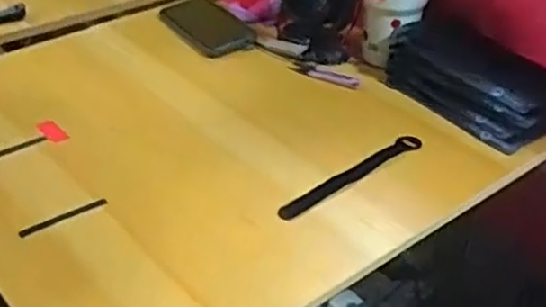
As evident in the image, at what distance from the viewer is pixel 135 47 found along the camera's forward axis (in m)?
0.97

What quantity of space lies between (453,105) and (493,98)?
0.166ft

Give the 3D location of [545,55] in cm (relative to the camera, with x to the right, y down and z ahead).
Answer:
(33.3, -11.8, 80.9)

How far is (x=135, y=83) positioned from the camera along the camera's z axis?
889 mm

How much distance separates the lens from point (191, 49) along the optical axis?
978 millimetres

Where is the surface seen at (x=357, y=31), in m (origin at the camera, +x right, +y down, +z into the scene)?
(0.121, -0.171, 0.960)

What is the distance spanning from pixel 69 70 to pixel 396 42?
42.9 cm

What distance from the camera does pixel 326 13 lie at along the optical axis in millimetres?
920

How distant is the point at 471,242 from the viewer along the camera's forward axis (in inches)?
44.18

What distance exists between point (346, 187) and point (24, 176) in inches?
13.14

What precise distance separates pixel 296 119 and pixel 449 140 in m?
0.19

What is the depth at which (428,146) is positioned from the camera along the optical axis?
29.74 inches

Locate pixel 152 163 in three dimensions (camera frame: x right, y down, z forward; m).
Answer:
(-0.133, 0.013, 0.754)

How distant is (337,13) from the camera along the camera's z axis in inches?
35.93

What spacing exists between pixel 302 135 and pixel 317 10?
0.701 ft

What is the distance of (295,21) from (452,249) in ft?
1.58

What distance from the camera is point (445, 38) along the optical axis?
90.0 cm

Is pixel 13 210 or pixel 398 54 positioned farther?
pixel 398 54

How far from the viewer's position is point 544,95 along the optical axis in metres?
0.82
